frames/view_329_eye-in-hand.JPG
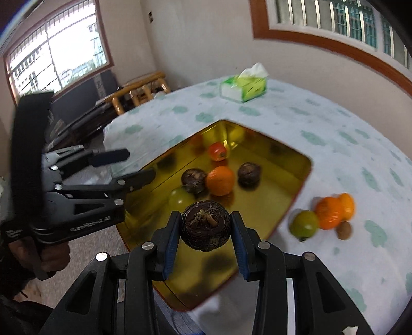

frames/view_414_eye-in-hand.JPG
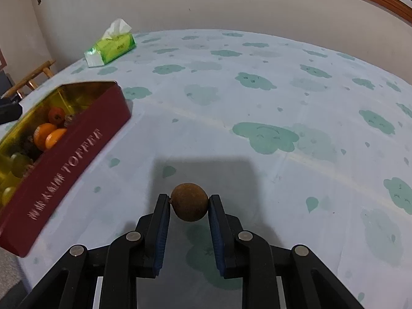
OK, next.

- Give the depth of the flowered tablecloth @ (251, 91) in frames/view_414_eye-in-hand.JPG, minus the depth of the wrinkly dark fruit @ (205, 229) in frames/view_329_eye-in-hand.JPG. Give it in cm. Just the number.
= 14.0
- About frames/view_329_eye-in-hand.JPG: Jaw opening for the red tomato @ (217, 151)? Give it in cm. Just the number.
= 2.8
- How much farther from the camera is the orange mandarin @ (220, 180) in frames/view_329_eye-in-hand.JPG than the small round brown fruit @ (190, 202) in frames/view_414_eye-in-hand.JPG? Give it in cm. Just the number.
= 8.2
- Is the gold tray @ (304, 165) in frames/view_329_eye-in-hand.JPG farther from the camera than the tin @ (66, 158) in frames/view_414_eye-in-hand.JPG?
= Yes
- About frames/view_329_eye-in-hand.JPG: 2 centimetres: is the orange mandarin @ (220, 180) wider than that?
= Yes
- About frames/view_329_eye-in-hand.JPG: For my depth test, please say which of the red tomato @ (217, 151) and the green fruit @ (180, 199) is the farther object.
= red tomato
